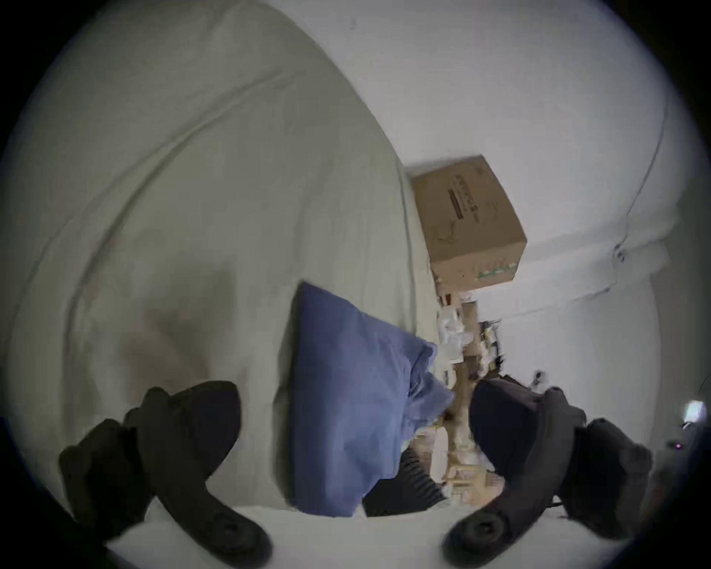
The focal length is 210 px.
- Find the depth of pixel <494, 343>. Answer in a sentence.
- Pixel <494, 343> sits 2563 mm from the camera.
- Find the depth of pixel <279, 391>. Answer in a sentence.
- Pixel <279, 391> sits 124 mm from the camera.
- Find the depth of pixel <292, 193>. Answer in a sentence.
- Pixel <292, 193> sits 181 mm from the camera.
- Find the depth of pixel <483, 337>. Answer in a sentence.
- Pixel <483, 337> sits 2316 mm from the camera.
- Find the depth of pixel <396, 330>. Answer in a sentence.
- Pixel <396, 330> sits 334 mm from the camera.
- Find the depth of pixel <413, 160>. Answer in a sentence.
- Pixel <413, 160> sits 1041 mm from the camera.
